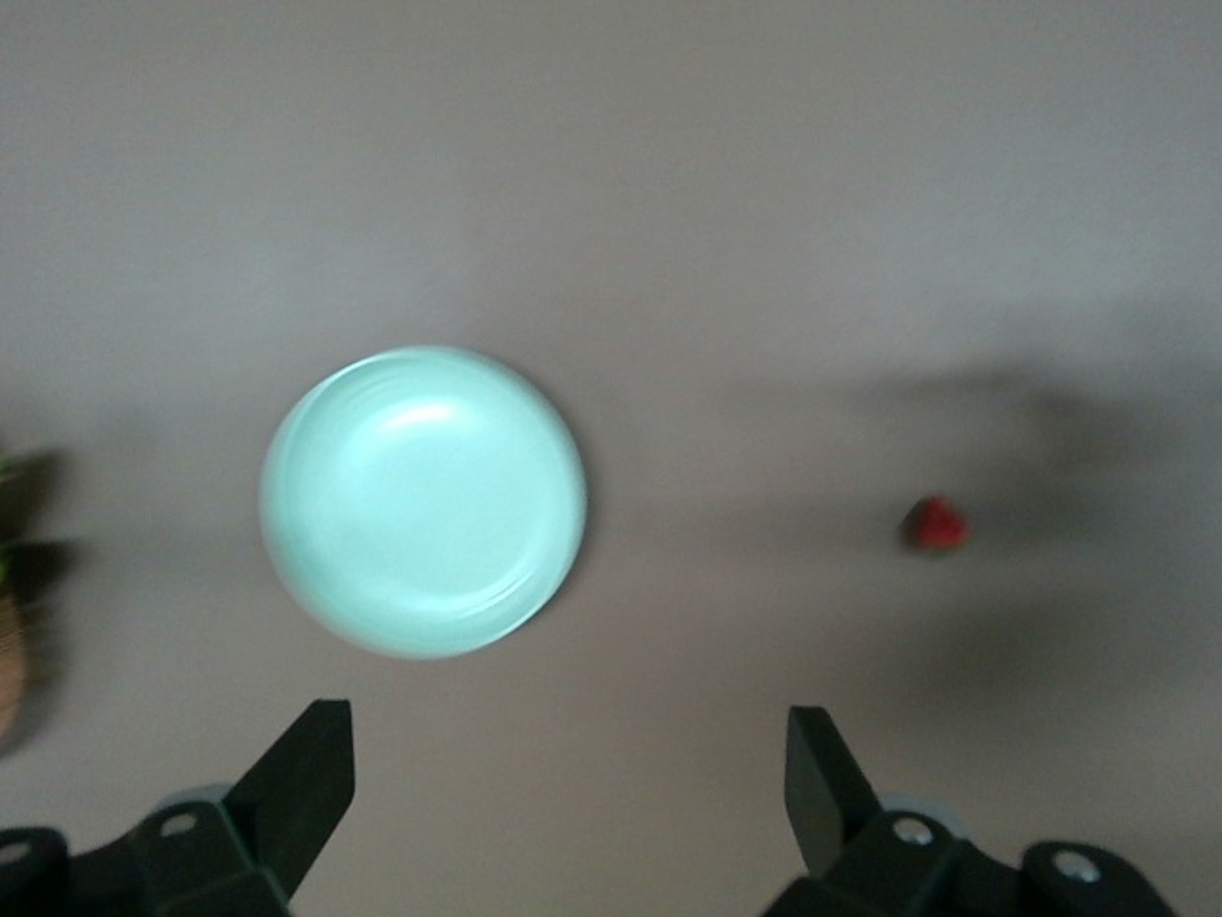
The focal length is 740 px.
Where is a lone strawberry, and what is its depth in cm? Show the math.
Pixel: (934, 526)
Opposite edges: (913, 507), (955, 549)
Apparent size = √((955 − 913)² + (549 − 507)²) = 59 px
True size ≈ 4.1 cm
Distance from the camera = focal length × true size / apparent size = 740 × 4.1 / 59 = 51.4 cm
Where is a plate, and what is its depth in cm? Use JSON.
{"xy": [424, 501], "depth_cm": 49.2}
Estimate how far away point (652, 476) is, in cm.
49.3
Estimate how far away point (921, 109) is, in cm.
45.3
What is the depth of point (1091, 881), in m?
0.09
